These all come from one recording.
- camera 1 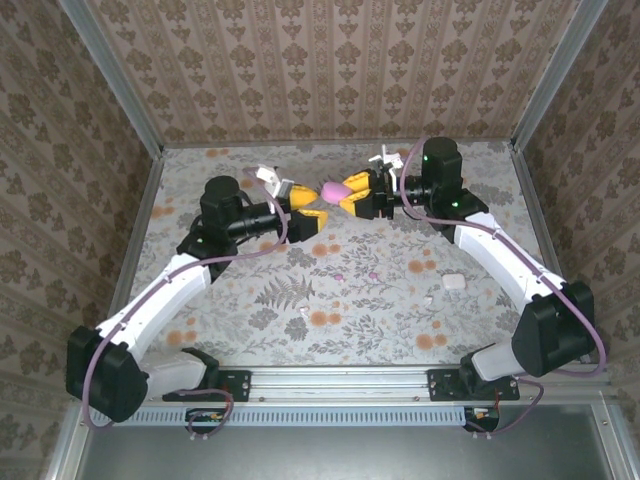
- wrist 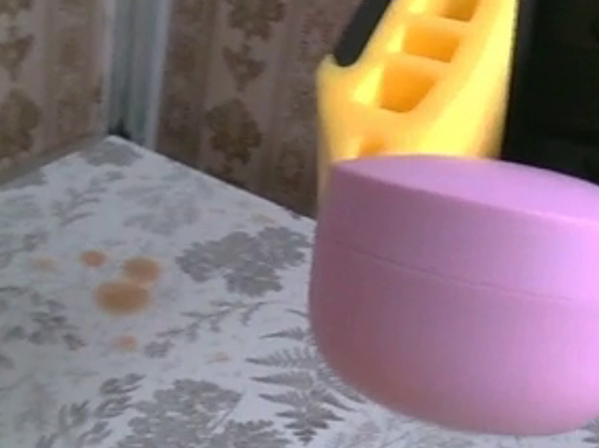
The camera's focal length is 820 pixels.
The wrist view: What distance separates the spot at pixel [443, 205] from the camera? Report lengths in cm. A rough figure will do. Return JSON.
{"value_cm": 7}

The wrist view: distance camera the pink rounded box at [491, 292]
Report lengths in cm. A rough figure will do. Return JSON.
{"value_cm": 7}

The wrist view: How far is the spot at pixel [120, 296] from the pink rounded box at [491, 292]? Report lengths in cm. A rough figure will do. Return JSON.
{"value_cm": 59}

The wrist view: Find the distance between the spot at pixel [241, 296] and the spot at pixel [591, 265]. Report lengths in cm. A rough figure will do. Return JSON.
{"value_cm": 60}

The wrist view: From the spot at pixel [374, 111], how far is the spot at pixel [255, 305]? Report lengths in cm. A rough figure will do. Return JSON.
{"value_cm": 54}

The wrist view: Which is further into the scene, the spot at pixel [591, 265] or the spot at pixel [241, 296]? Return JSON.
{"value": "spot at pixel [241, 296]"}

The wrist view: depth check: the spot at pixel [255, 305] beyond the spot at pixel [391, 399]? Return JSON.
{"value": true}

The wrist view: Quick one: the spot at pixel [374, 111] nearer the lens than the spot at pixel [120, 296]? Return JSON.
{"value": true}

